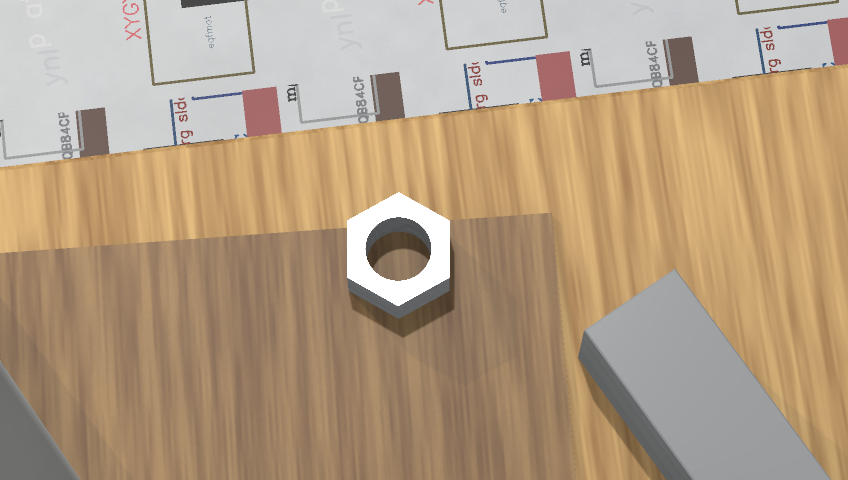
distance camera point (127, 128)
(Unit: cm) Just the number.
155.8
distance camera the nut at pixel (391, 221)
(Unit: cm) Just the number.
86.7
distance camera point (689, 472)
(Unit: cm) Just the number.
82.3
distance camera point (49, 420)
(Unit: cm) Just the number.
86.4
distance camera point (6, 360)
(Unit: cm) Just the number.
86.9
